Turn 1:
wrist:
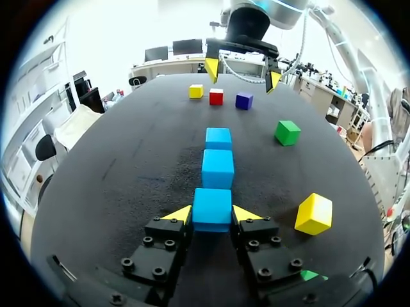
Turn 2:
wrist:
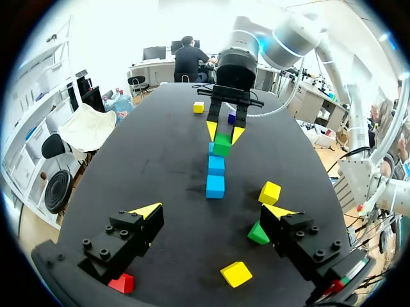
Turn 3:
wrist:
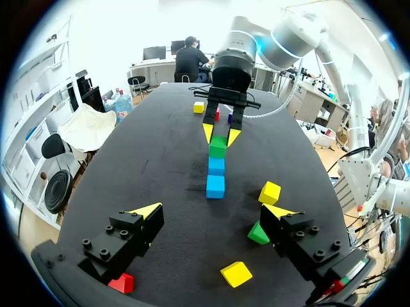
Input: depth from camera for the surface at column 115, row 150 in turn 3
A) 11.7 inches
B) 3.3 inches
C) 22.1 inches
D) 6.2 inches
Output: A)
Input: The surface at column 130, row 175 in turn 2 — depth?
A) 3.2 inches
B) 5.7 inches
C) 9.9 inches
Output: C)
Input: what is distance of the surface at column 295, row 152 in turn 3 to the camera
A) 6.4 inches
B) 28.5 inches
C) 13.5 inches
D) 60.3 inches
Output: C)
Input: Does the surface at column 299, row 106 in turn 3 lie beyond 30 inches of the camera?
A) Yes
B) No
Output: A)
